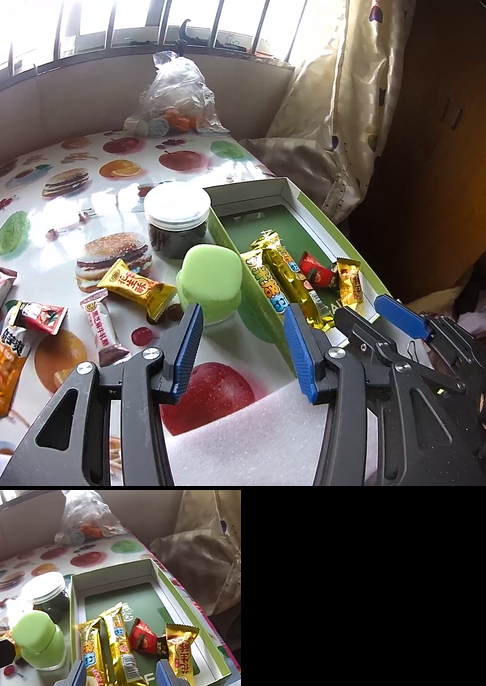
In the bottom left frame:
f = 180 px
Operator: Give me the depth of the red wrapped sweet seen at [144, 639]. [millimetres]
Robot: 202
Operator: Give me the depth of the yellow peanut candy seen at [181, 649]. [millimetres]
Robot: 169
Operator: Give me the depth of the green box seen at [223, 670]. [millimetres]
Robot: 142
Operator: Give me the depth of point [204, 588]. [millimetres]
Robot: 563
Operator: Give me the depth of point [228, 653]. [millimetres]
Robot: 188
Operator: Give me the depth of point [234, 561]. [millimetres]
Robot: 512
